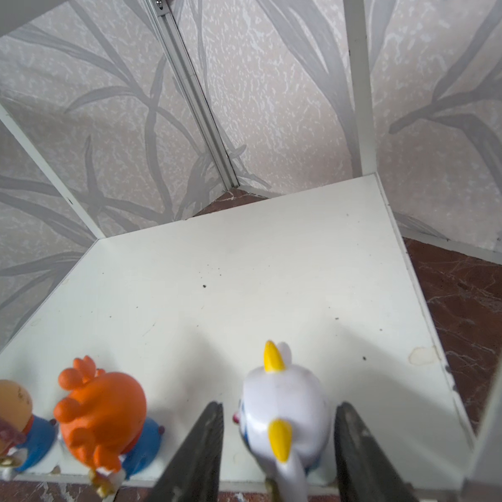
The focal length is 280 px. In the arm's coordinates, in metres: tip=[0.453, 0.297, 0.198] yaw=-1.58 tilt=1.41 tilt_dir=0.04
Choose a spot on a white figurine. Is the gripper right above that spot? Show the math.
White figurine: pixel (285, 391)
Where the gripper would land: (271, 414)
Offset right in the picture ≈ 0.010 m
Offset up in the picture ≈ -0.005 m, ignoring height (the point only appears above the landing spot because of the viewpoint)
Picture right, in the arm's axes = (cos(yaw), sin(yaw)) = (cos(-1.58), sin(-1.58)) = (-0.009, -1.000)
Picture up, in the arm's axes = (-sin(yaw), cos(yaw)) = (1.000, -0.009)
Move = offset right × picture right + offset up × picture up = 0.010 × (-0.009, -1.000) + (-0.005) × (1.000, -0.009) = (-0.005, -0.010) m
Goal = tip + move = (0.453, 0.297) + (-0.005, -0.010) = (0.448, 0.287) m
Distance to move = √((-0.005)² + (-0.010)²) = 0.011 m
Lined up (within 0.02 m)? 0.011 < 0.02, so yes
